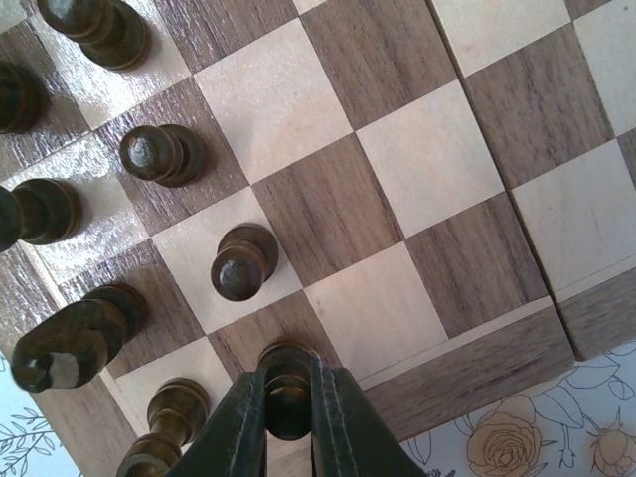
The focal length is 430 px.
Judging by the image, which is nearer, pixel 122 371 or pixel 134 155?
pixel 134 155

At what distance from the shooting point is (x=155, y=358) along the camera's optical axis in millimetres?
116

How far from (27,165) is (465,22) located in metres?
0.12

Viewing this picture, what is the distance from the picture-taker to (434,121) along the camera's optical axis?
10.9 cm

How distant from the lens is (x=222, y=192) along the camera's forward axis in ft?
0.36

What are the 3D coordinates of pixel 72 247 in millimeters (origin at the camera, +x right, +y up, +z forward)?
(-66, -3, 110)

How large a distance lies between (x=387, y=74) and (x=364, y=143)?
0.02 m

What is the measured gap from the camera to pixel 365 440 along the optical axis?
0.204 ft

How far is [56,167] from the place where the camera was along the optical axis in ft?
0.35

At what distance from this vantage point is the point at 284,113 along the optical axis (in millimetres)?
107

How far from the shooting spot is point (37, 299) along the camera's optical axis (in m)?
0.11

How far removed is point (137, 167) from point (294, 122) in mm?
41

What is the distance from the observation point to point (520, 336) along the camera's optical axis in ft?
0.39

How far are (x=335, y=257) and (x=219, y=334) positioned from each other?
0.04 meters

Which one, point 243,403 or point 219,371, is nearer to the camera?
point 243,403

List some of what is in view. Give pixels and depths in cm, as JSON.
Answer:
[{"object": "checkered wooden chessboard", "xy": [460, 169], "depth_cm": 11.1}, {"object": "small dark brown wooden pawn", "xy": [287, 393], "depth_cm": 8.7}]

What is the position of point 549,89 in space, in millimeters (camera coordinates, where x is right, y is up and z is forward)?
(57, 37, 109)
